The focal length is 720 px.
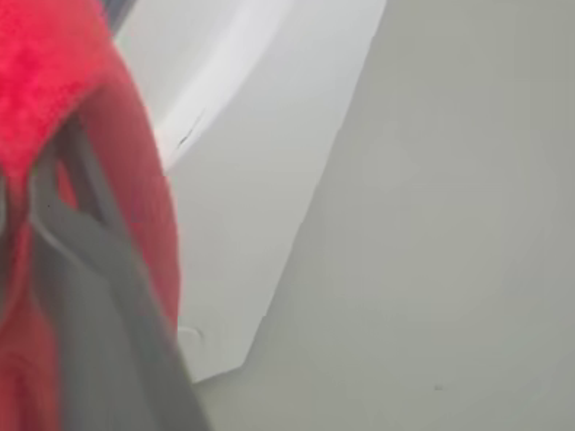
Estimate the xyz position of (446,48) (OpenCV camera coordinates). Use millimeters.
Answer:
(220, -239, 1122)

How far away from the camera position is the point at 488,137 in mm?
1001

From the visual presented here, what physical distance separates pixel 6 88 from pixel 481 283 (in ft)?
2.55

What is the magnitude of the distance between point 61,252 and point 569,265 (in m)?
0.86

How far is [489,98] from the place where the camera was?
41.74 inches

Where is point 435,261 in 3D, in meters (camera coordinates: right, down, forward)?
(0.141, 0.041, 0.837)

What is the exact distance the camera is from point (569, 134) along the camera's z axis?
104.1 cm

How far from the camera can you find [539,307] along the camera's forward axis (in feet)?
2.71

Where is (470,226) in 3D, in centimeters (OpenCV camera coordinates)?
(18.4, 0.6, 88.3)

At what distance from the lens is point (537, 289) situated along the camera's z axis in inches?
33.21

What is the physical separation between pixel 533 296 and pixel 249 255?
0.41 m

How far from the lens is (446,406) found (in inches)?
28.40

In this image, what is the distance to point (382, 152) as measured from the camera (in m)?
0.94

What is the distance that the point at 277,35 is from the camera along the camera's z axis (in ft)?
1.20

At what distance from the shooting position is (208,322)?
0.56m
